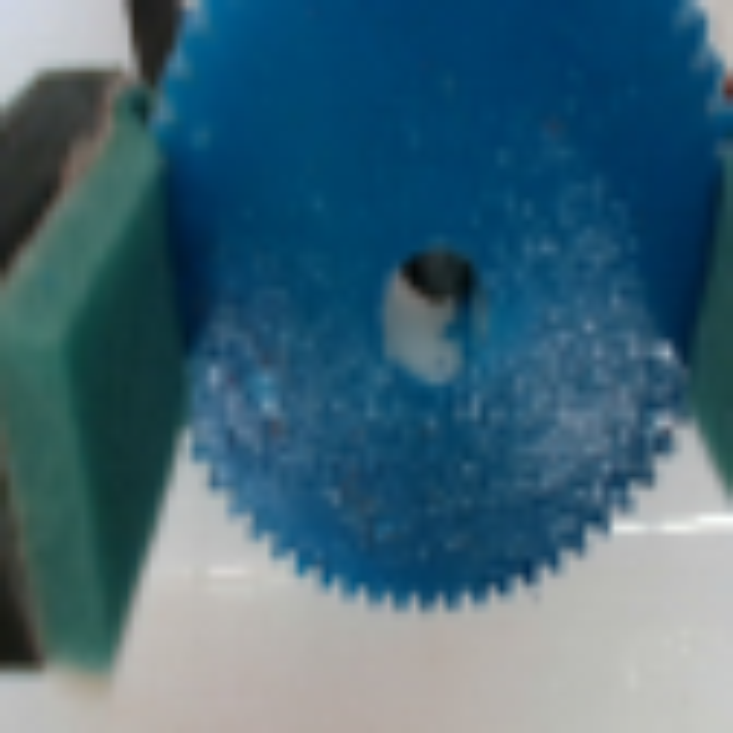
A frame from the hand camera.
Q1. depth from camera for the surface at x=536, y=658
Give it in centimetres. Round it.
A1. Around 44 cm.

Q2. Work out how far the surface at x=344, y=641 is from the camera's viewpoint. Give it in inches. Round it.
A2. Close to 18 in.

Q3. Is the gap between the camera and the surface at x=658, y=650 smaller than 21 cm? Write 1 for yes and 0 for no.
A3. 0

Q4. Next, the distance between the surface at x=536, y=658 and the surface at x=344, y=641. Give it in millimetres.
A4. 139 mm

